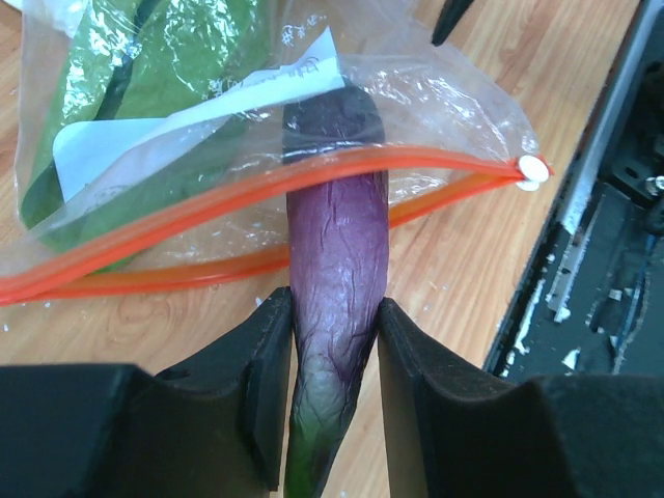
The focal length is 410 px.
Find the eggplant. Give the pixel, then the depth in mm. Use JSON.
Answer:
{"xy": [337, 228], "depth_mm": 130}

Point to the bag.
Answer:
(436,114)

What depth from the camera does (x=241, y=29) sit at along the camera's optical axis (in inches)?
7.03

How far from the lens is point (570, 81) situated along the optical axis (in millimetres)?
296

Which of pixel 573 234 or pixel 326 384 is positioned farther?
pixel 573 234

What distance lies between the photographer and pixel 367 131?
148mm

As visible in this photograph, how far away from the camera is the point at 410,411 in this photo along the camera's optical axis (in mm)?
80

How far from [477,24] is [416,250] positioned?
182 mm

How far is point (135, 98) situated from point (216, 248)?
7.7cm

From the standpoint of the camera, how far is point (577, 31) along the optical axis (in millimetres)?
312

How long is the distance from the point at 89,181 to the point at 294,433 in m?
0.137

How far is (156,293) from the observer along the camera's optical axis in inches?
7.69

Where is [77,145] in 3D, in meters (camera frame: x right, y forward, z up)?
(-0.107, 0.164, 0.044)

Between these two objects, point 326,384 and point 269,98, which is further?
point 269,98

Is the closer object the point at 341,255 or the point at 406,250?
the point at 341,255

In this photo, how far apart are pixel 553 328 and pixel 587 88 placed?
186mm

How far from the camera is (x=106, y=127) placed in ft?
0.546

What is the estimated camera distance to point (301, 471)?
0.114m

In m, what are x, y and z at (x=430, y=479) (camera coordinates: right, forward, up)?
(0.016, 0.069, -0.039)
